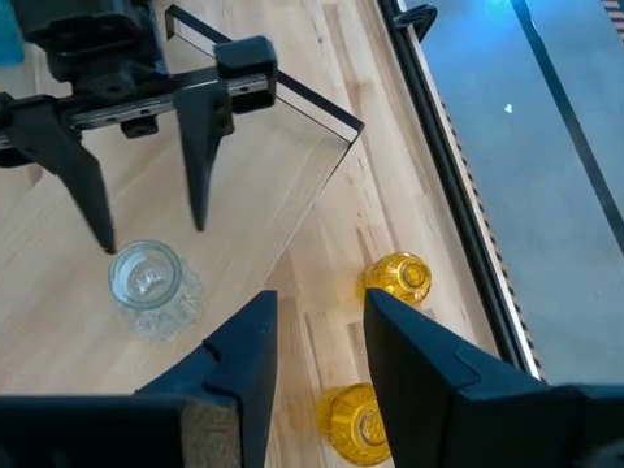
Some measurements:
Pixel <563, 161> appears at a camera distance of 180.1 cm.
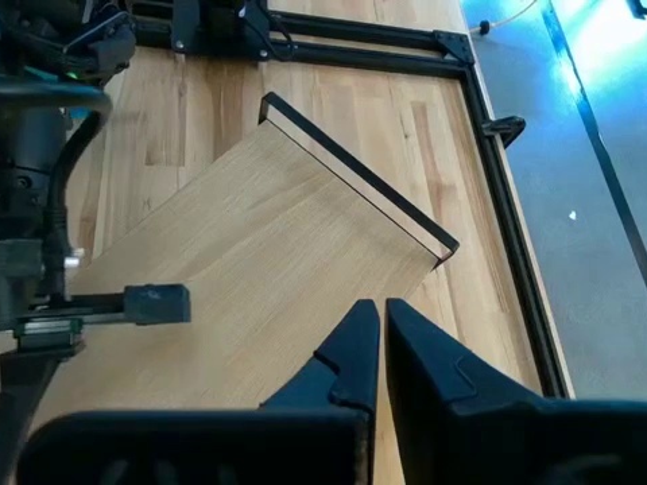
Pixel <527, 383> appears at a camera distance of 50.6 cm.
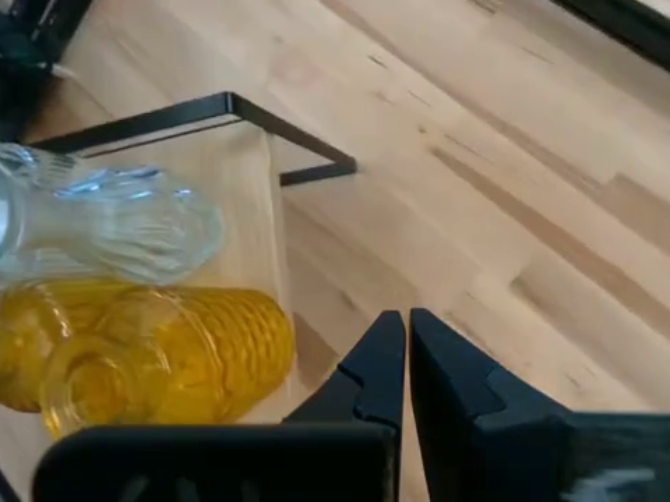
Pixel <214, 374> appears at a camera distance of 17.7 cm.
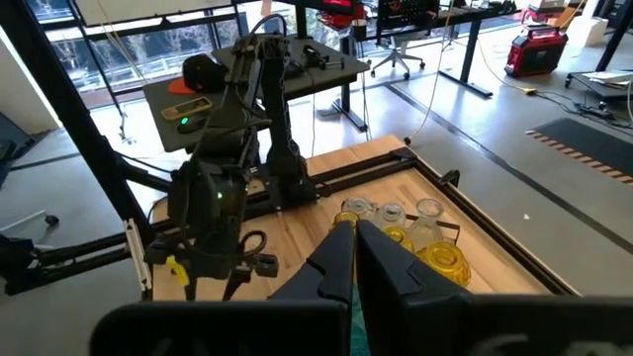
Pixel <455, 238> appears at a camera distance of 53.3 cm.
